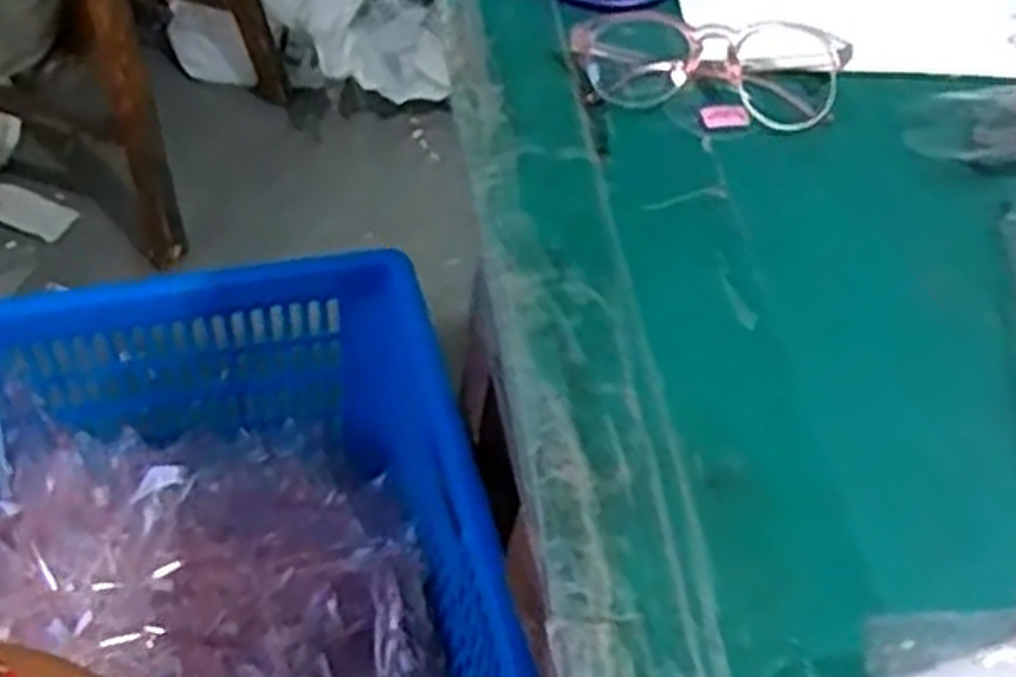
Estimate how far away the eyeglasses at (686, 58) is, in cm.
50.0
